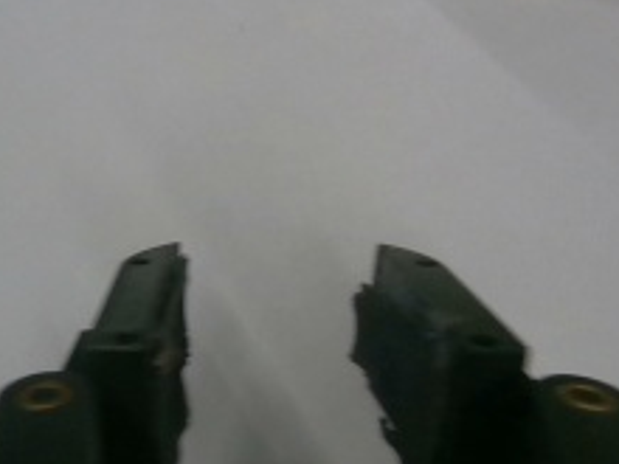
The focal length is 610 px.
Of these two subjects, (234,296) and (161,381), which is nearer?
(161,381)

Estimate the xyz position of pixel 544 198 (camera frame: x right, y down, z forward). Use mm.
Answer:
(66, -9, 186)

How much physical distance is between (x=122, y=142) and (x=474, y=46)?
0.399ft

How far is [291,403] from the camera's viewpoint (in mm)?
141

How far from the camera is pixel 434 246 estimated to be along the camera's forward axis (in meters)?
0.172

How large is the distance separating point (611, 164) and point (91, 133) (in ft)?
0.505

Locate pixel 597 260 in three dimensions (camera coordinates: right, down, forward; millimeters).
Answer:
(76, 8, 178)

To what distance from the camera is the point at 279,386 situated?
143 millimetres

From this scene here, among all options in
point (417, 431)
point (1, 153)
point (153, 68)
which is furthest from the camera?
point (153, 68)

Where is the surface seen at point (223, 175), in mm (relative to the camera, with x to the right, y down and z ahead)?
(-25, -16, 172)

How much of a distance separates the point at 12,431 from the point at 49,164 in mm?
120

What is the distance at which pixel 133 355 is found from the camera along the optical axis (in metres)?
0.071

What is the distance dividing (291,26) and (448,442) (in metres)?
0.163

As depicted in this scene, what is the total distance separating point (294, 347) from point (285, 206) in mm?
41

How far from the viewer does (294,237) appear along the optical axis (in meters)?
0.166

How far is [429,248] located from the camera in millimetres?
171

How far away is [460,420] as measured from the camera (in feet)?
0.254

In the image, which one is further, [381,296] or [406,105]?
[406,105]

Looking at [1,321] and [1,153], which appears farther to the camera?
[1,153]

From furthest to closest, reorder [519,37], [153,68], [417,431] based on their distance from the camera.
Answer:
[519,37], [153,68], [417,431]

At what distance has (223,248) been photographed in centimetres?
16.0

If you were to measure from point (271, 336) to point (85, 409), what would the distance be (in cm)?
8.6

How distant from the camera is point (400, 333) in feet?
0.298
